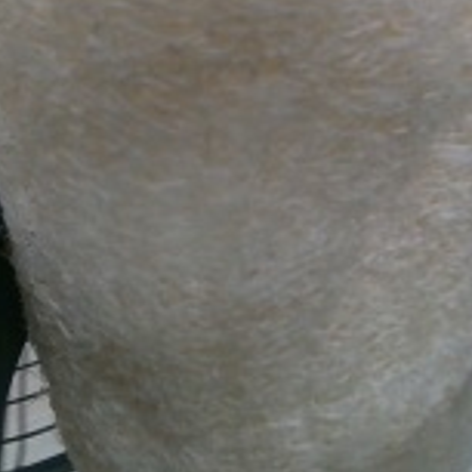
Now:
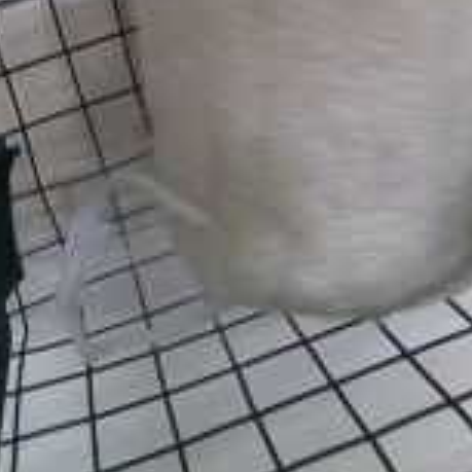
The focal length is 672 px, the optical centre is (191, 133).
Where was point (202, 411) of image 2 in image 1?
hidden
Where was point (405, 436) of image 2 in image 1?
hidden
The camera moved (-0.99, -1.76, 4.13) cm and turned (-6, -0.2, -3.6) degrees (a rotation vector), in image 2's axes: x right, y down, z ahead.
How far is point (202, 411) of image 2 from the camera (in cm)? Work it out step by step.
Match in image 1: hidden, so can't triangulate
Depth ≈ 17.3 cm
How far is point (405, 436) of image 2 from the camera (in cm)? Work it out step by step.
Match in image 1: hidden, so can't triangulate
Depth ≈ 18.9 cm
